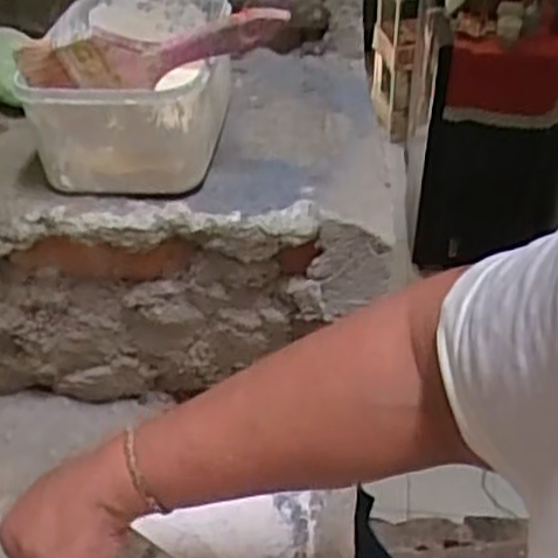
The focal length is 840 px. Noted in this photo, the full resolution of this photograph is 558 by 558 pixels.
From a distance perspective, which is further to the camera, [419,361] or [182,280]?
[182,280]

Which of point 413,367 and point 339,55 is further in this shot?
point 339,55

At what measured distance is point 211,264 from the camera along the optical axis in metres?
0.607

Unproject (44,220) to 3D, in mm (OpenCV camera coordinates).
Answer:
(-162, -41, 588)

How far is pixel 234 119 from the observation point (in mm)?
676

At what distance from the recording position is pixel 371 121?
2.336 ft

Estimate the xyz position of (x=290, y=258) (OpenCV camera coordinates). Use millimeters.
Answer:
(8, -15, 607)

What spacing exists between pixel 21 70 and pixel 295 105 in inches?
9.26

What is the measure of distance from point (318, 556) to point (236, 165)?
29.3 centimetres

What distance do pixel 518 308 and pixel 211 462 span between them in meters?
0.185

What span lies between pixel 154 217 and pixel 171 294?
69 mm

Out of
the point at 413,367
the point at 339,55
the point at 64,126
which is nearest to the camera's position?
the point at 413,367

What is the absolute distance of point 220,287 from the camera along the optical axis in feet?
2.033

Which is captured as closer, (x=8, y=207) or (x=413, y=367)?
(x=413, y=367)

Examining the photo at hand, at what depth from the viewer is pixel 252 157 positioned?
64.0cm

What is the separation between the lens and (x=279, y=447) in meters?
0.426

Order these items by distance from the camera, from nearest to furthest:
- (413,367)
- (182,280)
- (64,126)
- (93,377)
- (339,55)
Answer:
(413,367) < (64,126) < (182,280) < (93,377) < (339,55)

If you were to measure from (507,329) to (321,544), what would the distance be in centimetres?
33.5

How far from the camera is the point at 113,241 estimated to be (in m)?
0.594

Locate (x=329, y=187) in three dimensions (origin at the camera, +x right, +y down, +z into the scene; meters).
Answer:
(0.037, -0.067, 0.614)

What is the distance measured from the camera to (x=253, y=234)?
1.914ft

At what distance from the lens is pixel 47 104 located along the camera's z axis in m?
0.546
